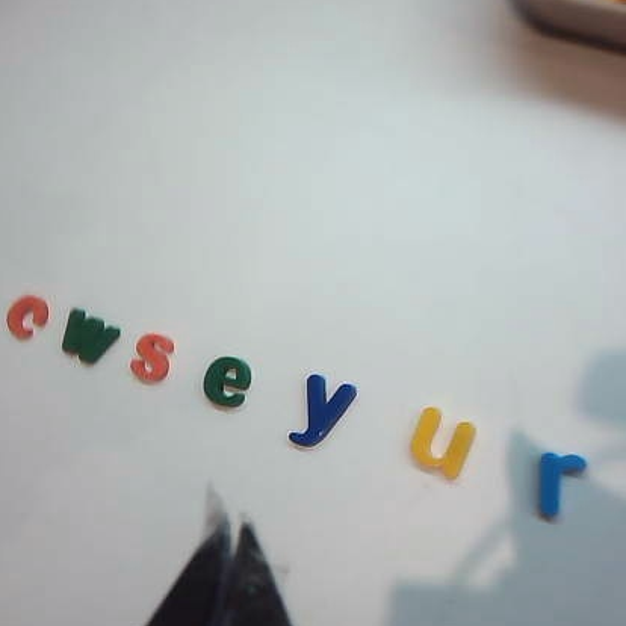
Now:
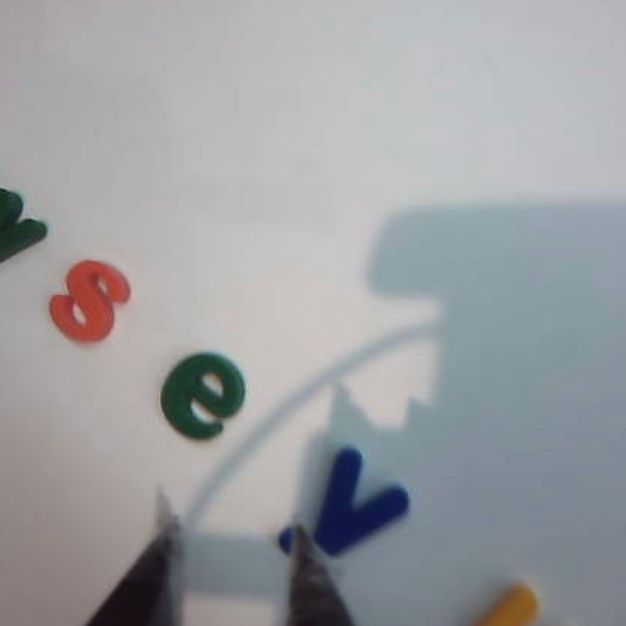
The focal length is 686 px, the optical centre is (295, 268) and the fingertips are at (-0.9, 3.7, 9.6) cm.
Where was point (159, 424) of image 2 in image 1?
[206, 408]
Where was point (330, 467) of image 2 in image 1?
[307, 391]
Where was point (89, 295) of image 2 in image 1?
[151, 354]
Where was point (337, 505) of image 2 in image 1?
[315, 408]
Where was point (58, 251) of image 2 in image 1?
[129, 339]
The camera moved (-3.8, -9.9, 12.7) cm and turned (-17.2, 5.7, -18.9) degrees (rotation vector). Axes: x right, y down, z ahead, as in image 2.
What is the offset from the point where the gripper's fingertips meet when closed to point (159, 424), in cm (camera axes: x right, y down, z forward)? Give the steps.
In image 1: (206, 408)
Lens distortion: small
Without the rotation = (206, 408) rotated by (17.2, -5.7, 18.9) degrees = (130, 156)
Parallax in y = 156 - 424 = -268 px
Pixels from centre = 156 - 268 = -112 px
Depth = (focal length * move down - pixels from centre * move ahead) / parallax = (686 * (-9.9) - (-112) * 12.7) / (-268) = (-6791.4 - (-1422.4)) / (-268) = -5369 / (-268) = 20.0 cm
Right of the camera = (x - centre x) * depth / focal length = (159 - 295) * 20.0 / 686 = -4.0 cm
Down from the camera = (y - centre y) * depth / focal length = (424 - 268) * 20.0 / 686 = 4.5 cm
Offset = (right, down, depth) - fingertips = (-4.0, 4.5, 20.0) - (-0.9, 3.7, 9.6) = (-3.1, 0.8, 10.4) cm
Would the fingertips close on that exact spot? no
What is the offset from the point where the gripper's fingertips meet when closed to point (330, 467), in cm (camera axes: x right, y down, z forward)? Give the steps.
In image 1: (307, 391)
Lens distortion: small
Without the rotation = (307, 391) rotated by (17.2, -5.7, 18.9) degrees = (233, 173)
Parallax in y = 173 - 467 = -294 px
Pixels from centre = 173 - 268 = -95 px
Depth = (focal length * move down - pixels from centre * move ahead) / parallax = (686 * (-9.9) - (-95) * 12.7) / (-294) = (-6791.4 - (-1206.5)) / (-294) = -5584.9 / (-294) = 19.0 cm
Right of the camera = (x - centre x) * depth / focal length = (330 - 295) * 19.0 / 686 = 1.0 cm
Down from the camera = (y - centre y) * depth / focal length = (467 - 268) * 19.0 / 686 = 5.5 cm
Offset = (right, down, depth) - fingertips = (1.0, 5.5, 19.0) - (-0.9, 3.7, 9.6) = (1.9, 1.8, 9.4) cm
Would the fingertips close on that exact spot? no
